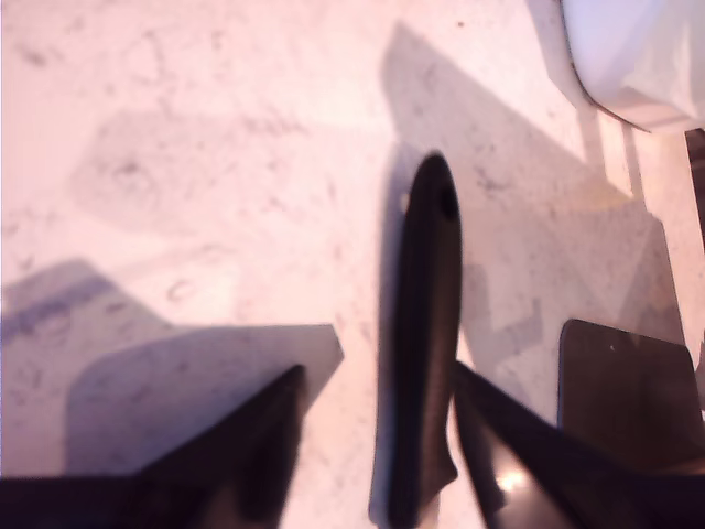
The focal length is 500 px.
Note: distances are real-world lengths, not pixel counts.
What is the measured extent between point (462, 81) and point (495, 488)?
0.521ft

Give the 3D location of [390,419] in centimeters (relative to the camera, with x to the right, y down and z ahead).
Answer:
(0.8, 4.4, 15.3)

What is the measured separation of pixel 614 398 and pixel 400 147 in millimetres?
187

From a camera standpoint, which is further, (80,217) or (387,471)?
(387,471)

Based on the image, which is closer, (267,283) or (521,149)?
(267,283)

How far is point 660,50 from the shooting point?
0.262 m

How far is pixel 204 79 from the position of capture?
0.124 metres

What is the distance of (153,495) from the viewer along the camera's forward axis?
0.062 m

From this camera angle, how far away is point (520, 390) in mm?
205

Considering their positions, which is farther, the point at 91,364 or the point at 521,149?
the point at 521,149

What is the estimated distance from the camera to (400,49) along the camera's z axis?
17.9 cm

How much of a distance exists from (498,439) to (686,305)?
1.180ft

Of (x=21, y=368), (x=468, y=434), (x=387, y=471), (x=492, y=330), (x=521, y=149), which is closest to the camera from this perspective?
(x=21, y=368)

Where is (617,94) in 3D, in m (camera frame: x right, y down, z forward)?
(0.144, -0.103, 0.285)

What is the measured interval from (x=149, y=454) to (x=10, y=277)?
44 millimetres

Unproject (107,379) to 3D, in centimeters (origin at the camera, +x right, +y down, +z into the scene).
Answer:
(-5.2, 2.1, 10.1)

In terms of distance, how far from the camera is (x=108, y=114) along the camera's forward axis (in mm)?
106

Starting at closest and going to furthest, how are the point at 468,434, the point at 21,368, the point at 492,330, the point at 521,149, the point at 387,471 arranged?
the point at 21,368
the point at 468,434
the point at 387,471
the point at 492,330
the point at 521,149

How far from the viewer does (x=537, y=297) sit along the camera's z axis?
0.735 feet

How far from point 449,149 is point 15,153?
0.141 meters

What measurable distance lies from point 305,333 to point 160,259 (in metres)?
0.043

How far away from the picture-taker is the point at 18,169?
9.4 cm

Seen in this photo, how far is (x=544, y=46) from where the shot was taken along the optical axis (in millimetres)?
257
